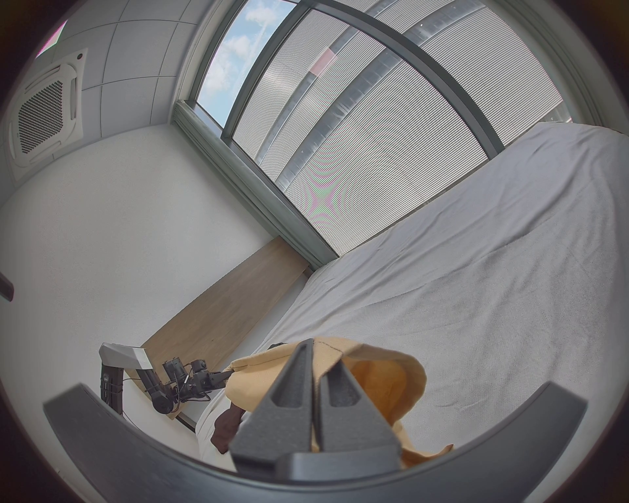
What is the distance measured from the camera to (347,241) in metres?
1.40

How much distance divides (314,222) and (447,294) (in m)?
1.22

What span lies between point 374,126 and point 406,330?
1.12 metres

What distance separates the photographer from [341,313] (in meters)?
0.62

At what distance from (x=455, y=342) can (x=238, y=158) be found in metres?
1.73

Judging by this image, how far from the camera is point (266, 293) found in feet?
3.93

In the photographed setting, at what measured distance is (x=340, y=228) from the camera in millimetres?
1364

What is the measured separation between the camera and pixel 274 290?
1242mm

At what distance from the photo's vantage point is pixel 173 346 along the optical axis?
27.46 inches

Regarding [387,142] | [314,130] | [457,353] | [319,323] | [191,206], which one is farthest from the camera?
[191,206]

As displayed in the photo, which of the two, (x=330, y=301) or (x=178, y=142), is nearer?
(x=330, y=301)

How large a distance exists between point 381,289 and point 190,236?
1303mm

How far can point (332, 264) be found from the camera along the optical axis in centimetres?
133.4

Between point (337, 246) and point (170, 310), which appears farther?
point (337, 246)

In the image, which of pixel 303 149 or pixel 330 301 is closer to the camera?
pixel 330 301

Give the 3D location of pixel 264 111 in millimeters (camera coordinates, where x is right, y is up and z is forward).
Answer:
(-411, 1161, 1125)

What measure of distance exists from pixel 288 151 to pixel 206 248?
3.235 feet

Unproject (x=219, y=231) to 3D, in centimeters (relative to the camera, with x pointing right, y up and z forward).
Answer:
(-77.2, 17.3, 128.1)

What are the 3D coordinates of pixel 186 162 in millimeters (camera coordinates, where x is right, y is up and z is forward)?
(-1282, 899, 1333)

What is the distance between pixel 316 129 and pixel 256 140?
0.61 metres

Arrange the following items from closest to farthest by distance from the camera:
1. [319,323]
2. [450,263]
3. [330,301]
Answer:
[450,263]
[319,323]
[330,301]

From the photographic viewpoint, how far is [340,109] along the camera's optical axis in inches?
35.82

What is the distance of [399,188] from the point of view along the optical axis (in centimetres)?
101.2
